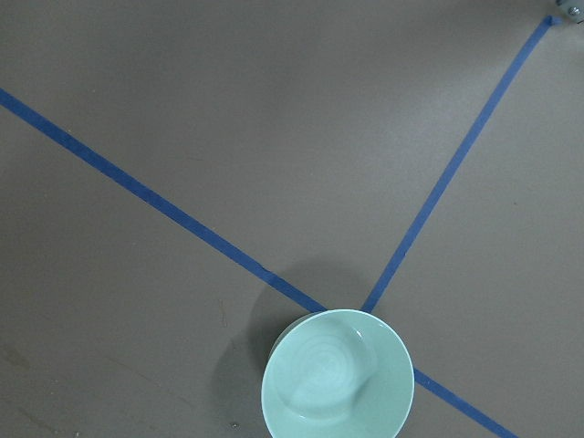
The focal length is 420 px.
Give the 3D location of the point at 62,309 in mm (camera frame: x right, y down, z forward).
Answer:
(-171, 66, 315)

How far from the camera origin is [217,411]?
340 mm

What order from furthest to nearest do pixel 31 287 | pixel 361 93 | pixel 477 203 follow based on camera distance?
pixel 477 203 → pixel 361 93 → pixel 31 287

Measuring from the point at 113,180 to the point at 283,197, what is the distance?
13.2 centimetres

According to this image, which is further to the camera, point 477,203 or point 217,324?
point 477,203

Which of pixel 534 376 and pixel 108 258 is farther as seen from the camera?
pixel 534 376

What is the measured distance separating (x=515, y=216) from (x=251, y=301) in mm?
258

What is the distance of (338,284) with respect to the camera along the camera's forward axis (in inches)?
14.21

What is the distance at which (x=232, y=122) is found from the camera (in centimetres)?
34.1

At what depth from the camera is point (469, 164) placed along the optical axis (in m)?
0.386

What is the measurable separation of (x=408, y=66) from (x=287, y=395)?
0.300 m

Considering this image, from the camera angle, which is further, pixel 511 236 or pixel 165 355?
pixel 511 236

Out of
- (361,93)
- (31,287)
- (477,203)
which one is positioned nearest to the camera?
(31,287)

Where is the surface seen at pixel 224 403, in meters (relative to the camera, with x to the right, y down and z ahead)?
(-0.055, 0.147, 0.341)

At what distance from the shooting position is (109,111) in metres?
0.321

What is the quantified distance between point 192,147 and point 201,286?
11.1 centimetres

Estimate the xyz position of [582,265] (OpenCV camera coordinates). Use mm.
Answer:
(286, 44, 415)

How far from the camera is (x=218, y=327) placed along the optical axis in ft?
1.115

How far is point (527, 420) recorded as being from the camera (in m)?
0.402

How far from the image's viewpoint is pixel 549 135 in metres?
0.404

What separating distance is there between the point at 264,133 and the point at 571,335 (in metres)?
0.355

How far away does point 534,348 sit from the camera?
404 millimetres

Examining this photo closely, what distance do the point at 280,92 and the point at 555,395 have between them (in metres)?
0.387
